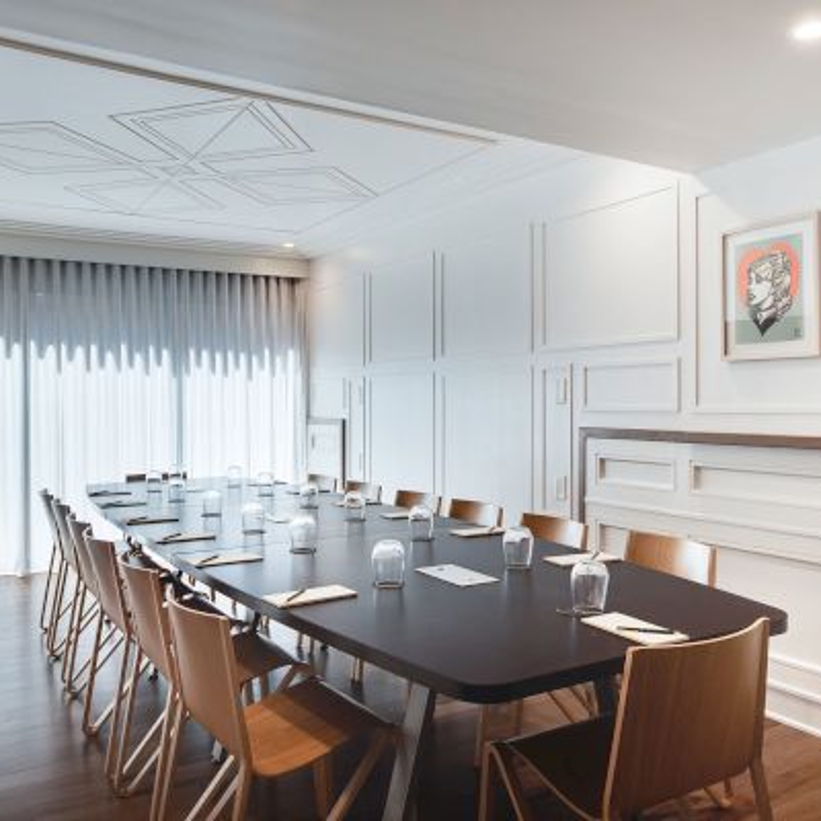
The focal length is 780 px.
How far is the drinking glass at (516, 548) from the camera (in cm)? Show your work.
Endpoints: (518, 526), (518, 569)
True span ~ 14.4 cm
Span in the image = 569 - 526 = 43 px
Distance from the camera = focal length * true span / span in the image = 780 * 14.4 / 43 = 261.2 cm
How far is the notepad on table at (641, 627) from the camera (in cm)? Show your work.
Endpoints: (580, 620), (688, 639)
True span ~ 27.1 cm
Span in the image = sqrt((688 - 580)**2 + (639 - 620)**2) = 110 px
Distance from the camera = focal length * true span / span in the image = 780 * 27.1 / 110 = 192.2 cm
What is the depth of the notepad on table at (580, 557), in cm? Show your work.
Endpoints: (547, 563), (619, 555)
True span ~ 25.9 cm
Span in the image = sqrt((619 - 547)**2 + (563 - 555)**2) = 72 px
Distance from the camera = focal length * true span / span in the image = 780 * 25.9 / 72 = 280.6 cm
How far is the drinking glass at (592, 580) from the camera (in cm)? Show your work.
Endpoints: (587, 554), (592, 615)
True span ~ 16.4 cm
Span in the image = sqrt((592 - 587)**2 + (615 - 554)**2) = 61 px
Distance from the camera = focal length * true span / span in the image = 780 * 16.4 / 61 = 209.7 cm
